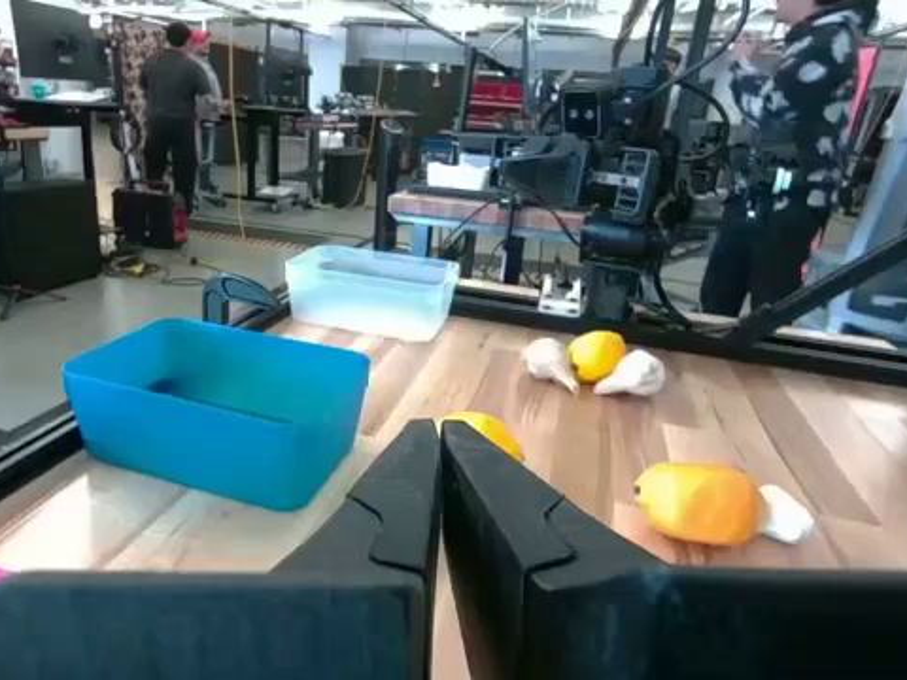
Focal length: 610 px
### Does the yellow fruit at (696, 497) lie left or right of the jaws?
right

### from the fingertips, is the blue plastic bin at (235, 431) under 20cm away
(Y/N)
N

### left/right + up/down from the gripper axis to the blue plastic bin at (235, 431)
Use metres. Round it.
0.10m left and 0.12m down

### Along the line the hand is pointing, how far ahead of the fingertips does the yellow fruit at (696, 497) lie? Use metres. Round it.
0.21m

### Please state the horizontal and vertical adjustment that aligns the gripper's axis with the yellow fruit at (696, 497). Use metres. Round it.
0.17m right and 0.15m down

